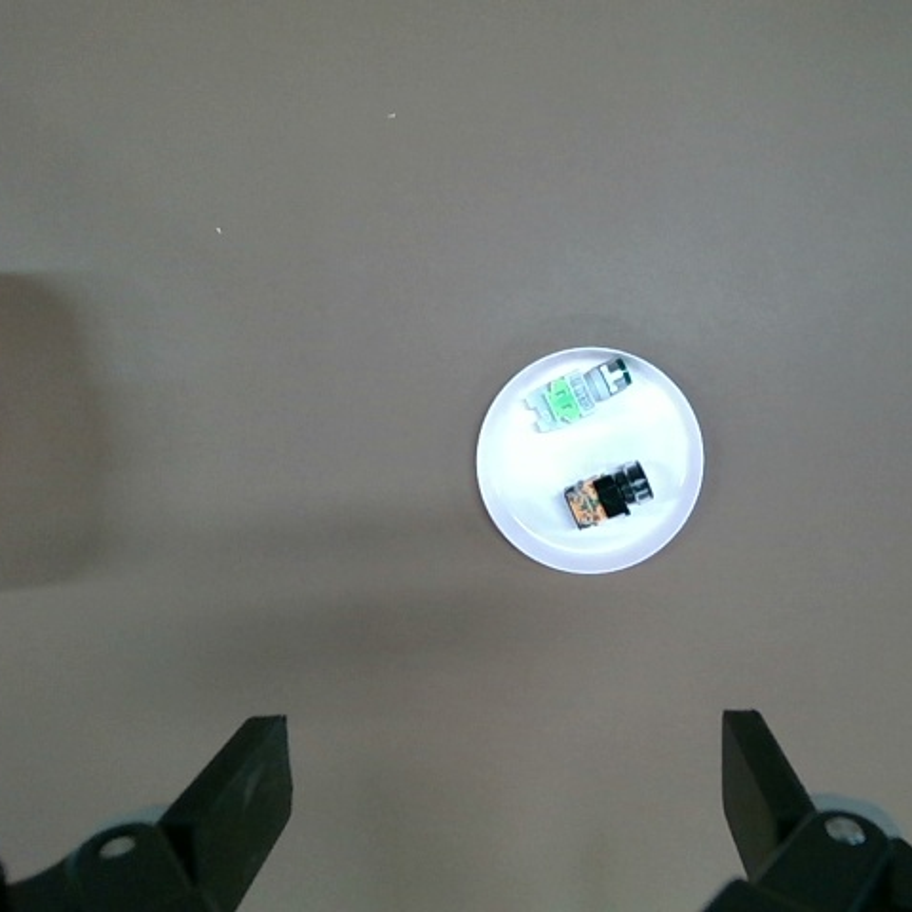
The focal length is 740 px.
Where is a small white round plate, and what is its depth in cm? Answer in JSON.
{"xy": [531, 466], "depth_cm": 61.1}
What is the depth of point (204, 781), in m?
0.12
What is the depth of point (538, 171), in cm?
59.2
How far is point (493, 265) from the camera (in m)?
0.60
